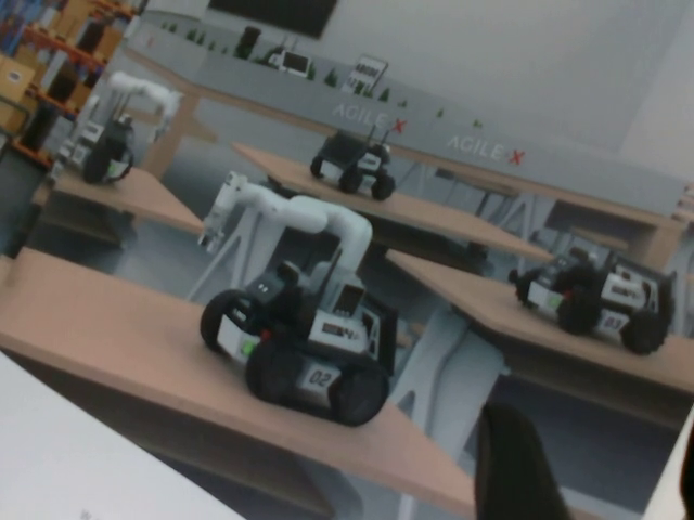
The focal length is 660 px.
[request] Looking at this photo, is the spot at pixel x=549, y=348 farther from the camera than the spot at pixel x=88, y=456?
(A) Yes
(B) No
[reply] B
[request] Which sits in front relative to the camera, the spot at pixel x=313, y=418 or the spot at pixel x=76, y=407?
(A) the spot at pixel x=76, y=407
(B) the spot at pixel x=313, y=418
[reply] B
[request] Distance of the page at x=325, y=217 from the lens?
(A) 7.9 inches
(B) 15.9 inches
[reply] A
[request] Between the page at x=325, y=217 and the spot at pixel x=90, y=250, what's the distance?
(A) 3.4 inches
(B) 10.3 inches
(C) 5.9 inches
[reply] A
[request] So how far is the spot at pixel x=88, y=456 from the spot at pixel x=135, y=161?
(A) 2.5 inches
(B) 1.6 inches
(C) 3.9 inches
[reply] C
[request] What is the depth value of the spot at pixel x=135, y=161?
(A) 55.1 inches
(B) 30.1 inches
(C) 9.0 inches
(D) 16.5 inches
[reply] C
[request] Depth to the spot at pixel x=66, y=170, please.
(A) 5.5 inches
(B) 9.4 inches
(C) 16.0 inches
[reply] B
